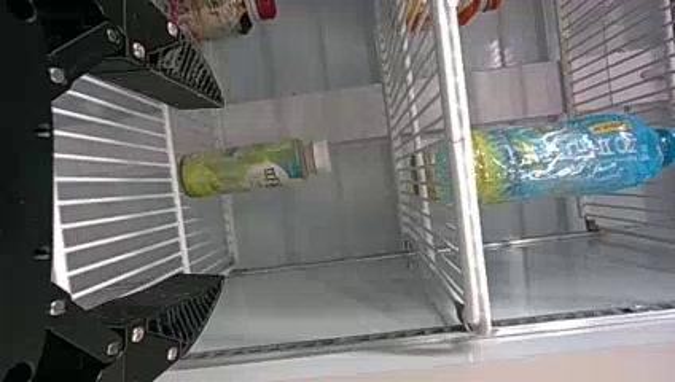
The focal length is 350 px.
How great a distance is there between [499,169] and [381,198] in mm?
310

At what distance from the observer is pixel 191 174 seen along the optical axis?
1.332 ft

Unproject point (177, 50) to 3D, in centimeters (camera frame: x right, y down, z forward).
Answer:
(-7.3, -6.2, 15.2)

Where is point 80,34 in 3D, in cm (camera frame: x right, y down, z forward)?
(-8.2, -4.9, 10.7)

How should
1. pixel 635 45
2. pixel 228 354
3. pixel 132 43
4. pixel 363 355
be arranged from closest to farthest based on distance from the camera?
pixel 132 43
pixel 363 355
pixel 228 354
pixel 635 45

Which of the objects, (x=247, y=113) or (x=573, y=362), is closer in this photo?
(x=573, y=362)

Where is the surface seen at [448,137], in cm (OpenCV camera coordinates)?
(6.9, -3.4, 22.6)

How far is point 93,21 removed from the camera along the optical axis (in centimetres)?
11.1

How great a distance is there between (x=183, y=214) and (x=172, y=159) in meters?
0.11

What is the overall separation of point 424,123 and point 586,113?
0.805 ft

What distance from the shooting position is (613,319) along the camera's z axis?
0.821 ft

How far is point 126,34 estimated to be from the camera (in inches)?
4.78

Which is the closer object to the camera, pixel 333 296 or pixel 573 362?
pixel 573 362

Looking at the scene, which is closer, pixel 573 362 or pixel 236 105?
pixel 573 362

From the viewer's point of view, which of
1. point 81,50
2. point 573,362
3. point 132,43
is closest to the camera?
point 81,50

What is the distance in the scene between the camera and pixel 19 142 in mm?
72

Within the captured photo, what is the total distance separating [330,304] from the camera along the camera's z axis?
1.192 feet

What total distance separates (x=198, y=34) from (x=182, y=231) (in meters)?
0.24

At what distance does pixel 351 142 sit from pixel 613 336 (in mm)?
412

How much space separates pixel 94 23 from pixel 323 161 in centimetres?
30.8

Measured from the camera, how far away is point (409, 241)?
53.2 cm

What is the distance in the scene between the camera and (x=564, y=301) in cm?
29.2

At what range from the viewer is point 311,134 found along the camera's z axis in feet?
1.84
